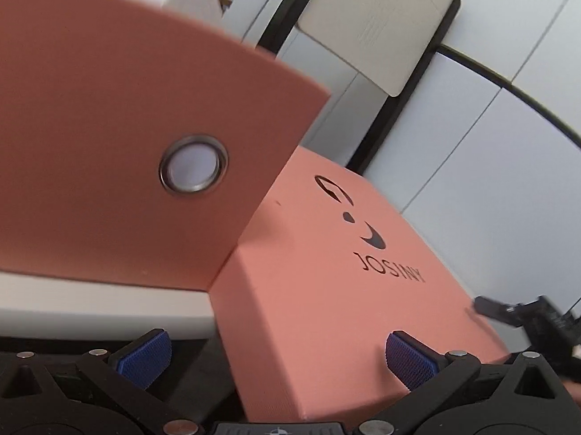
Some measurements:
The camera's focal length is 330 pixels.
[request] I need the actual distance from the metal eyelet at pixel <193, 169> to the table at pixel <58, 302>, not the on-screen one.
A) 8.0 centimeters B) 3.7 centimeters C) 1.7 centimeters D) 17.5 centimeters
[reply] A
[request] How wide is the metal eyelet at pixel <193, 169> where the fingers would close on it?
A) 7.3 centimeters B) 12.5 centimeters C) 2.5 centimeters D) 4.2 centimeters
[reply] C
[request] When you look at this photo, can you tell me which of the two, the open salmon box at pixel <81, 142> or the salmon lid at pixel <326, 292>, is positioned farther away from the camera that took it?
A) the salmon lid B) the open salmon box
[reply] A
